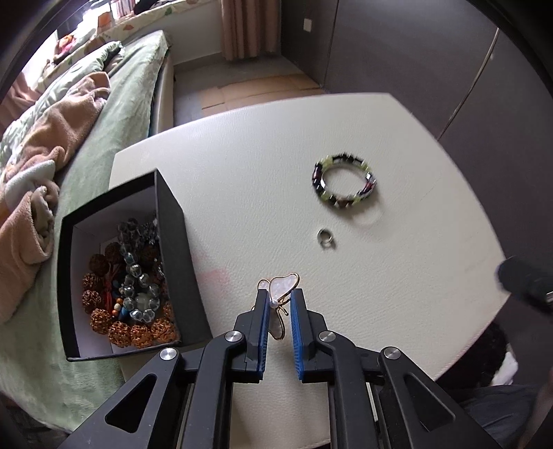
Camera distance of the spot at pixel [130, 170]? Reply in plain English. The distance between the camera and the spot at pixel [130, 170] comes out to 195 mm.
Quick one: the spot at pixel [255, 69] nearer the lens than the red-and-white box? I can't see the red-and-white box here.
Need depth of the black box from the camera. Reply in plain English. The distance from the camera to the black box is 120 mm.
Can you see the pale tabletop? yes
Is the spot at pixel [338, 72] more remote from the camera than the butterfly brooch? yes
